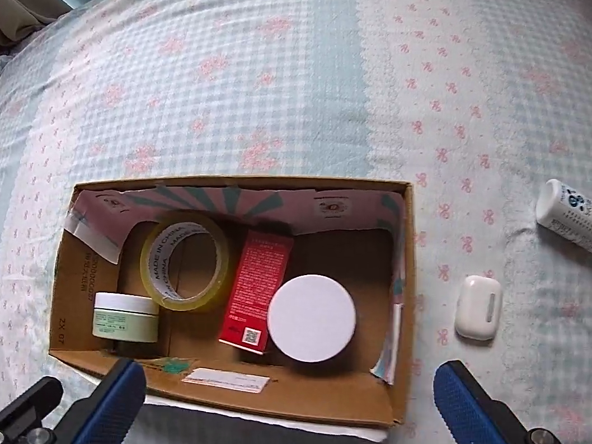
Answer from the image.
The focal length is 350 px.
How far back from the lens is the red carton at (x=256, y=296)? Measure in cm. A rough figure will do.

26 cm

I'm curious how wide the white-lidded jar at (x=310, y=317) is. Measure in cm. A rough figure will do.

6 cm

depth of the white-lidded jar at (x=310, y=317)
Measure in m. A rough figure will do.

0.23 m

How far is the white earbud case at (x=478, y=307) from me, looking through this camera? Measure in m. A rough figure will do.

0.27 m

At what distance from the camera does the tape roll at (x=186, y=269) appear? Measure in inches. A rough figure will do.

12 in

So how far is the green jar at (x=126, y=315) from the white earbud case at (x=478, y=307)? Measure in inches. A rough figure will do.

12 in

